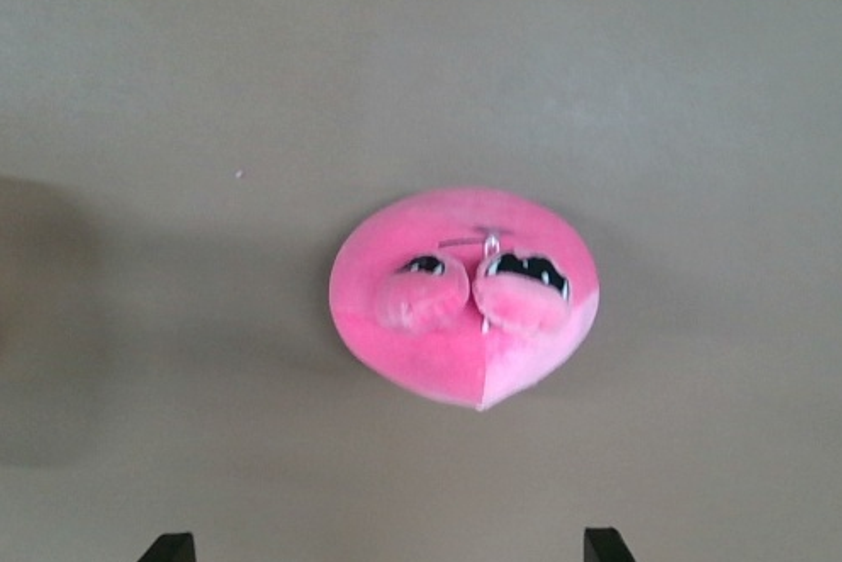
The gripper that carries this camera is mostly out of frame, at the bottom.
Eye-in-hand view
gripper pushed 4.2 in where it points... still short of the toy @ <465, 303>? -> yes
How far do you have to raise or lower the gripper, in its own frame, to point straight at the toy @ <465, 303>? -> 1.4 in up
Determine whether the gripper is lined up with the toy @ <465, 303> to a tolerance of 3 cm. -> no
